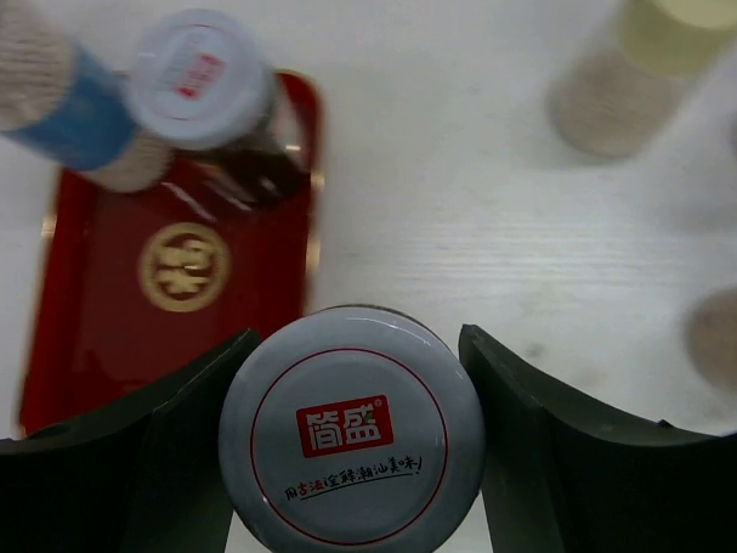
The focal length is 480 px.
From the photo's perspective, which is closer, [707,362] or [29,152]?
[707,362]

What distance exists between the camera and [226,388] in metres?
0.113

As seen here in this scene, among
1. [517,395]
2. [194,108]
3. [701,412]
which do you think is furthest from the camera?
[701,412]

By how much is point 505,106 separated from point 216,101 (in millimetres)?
174

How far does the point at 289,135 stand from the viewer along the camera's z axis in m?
0.243

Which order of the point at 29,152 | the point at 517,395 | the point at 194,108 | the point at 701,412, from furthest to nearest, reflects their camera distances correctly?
the point at 29,152, the point at 701,412, the point at 194,108, the point at 517,395

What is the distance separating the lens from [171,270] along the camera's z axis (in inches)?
11.67

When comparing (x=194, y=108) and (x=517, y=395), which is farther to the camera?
(x=194, y=108)

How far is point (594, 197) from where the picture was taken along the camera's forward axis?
0.274 metres

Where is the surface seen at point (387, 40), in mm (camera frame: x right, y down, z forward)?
(13, -151, 304)

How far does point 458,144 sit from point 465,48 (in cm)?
6.4

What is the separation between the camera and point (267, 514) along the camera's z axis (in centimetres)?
10.2

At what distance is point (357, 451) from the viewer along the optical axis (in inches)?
4.04

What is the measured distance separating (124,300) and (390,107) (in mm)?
204

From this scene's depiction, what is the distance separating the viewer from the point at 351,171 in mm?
294

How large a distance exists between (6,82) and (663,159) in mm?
327

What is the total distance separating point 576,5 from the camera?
0.293 metres

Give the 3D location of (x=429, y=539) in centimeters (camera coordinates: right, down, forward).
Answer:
(1.3, 5.4, 9.8)

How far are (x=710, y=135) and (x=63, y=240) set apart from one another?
392 mm

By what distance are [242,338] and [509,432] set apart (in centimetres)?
7.4

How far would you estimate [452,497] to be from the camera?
9.8 centimetres

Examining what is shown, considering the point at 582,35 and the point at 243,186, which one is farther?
the point at 582,35

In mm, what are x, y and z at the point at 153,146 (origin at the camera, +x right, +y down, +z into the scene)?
(-126, -76, 279)
